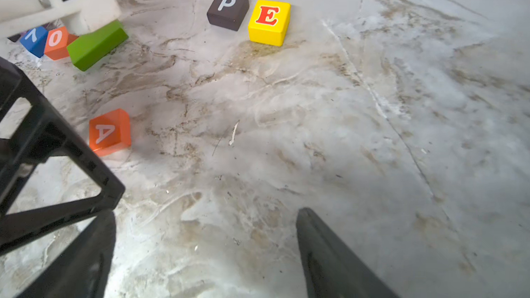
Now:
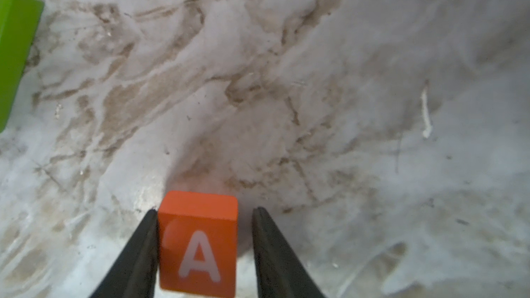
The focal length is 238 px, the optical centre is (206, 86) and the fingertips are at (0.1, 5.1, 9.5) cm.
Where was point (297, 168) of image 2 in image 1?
[175, 135]
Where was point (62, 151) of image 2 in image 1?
[97, 88]
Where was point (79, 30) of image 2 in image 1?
[132, 49]
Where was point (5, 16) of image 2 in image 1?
[114, 33]
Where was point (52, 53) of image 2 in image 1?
[119, 53]
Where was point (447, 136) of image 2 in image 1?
[238, 148]
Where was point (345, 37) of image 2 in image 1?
[217, 91]
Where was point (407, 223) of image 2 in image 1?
[206, 183]
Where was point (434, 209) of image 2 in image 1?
[220, 181]
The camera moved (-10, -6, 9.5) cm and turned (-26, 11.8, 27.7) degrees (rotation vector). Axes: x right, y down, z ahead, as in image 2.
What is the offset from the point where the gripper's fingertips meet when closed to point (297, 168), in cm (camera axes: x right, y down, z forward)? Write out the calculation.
Same point in image 1: (175, 135)
Lens distortion: small
Without the rotation = (175, 135) rotated by (26, -11.8, -27.7) degrees = (126, 50)
Disparity in x = 126 - 297 = -171 px
Pixels from centre = 126 - 206 = -80 px
Depth = (focal length * move right - pixels from centre * move ahead) / disparity = (238 * (-10) - (-80) * 9.5) / (-171) = (-2380 - (-760)) / (-171) = -1620 / (-171) = 9.5 cm
Right of the camera: about 3.6 cm
Down from the camera: about 3.0 cm
From the fingertips = (right, down, depth) - fingertips = (3.6, 3.0, 9.5) - (0.1, 5.1, 9.5) = (3.5, -2.1, 0.0) cm
Is that point where the fingertips would close? no
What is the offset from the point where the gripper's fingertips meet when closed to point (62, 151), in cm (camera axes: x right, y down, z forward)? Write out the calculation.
Same point in image 1: (97, 88)
Lens distortion: small
Without the rotation = (97, 88) rotated by (26, -11.8, -27.7) degrees = (12, 47)
Disparity in y = 47 - 151 = -104 px
Pixels from centre = 47 - 86 = -39 px
Depth = (focal length * move down - pixels from centre * move ahead) / disparity = (238 * (-6) - (-39) * 9.5) / (-104) = (-1428 - (-370.5)) / (-104) = -1057.5 / (-104) = 10.2 cm
Right of the camera: about -6.2 cm
Down from the camera: about 2.6 cm
From the fingertips = (right, down, depth) - fingertips = (-6.2, 2.6, 10.2) - (0.1, 5.1, 9.5) = (-6.3, -2.5, 0.7) cm
Is that point where the fingertips would close? no
